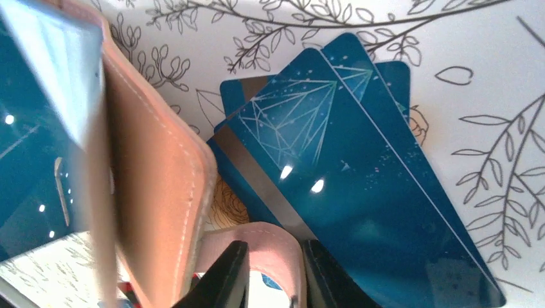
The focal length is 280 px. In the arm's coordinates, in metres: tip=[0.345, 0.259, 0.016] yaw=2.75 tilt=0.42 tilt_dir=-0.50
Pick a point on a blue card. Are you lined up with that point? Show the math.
Blue card: pixel (317, 162)
Going straight down, the gripper lands at: (282, 248)
Gap right in the image ≈ 0.011 m
Gap up in the image ≈ 0.035 m
Image right, in the arm's axes = (cos(yaw), sin(yaw)) = (cos(2.75), sin(2.75)) = (-0.924, 0.382)
Image up, in the arm's axes = (-sin(yaw), cos(yaw)) = (-0.382, -0.924)
Move = gap right * image right + gap up * image up = 0.011 * (-0.924, 0.382) + 0.035 * (-0.382, -0.924) = (-0.024, -0.028) m
New position = tip + move = (0.345, 0.259) + (-0.024, -0.028) = (0.321, 0.231) m
Distance to move = sqrt((-0.024)^2 + (-0.028)^2) = 0.037 m
Lined up (within 0.02 m)? 0.037 >= 0.02, so no
